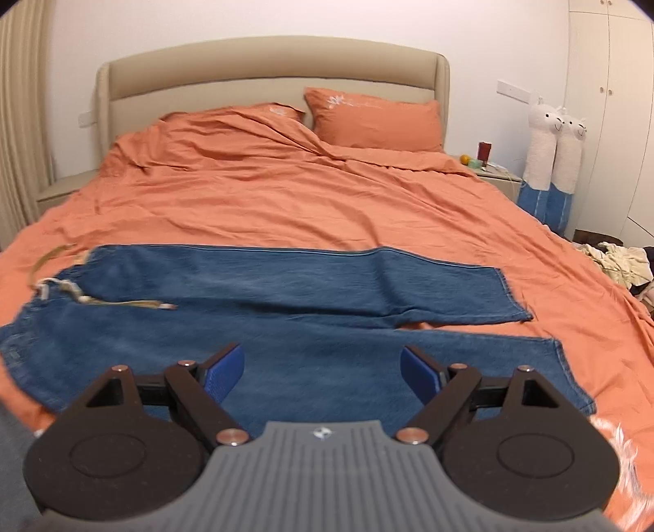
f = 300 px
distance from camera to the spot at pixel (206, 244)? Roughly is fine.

About 60 centimeters.

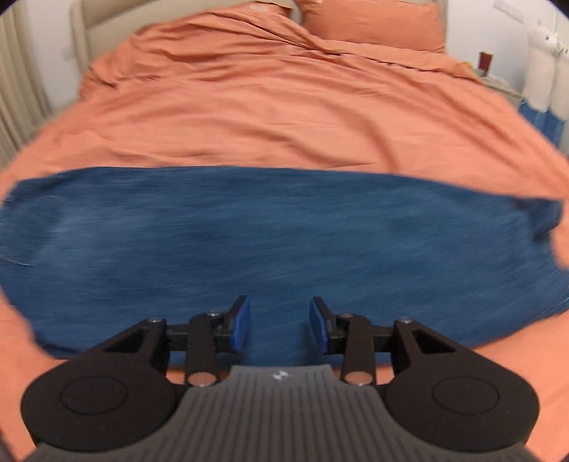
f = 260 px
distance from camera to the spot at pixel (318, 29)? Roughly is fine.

About 79 centimeters.

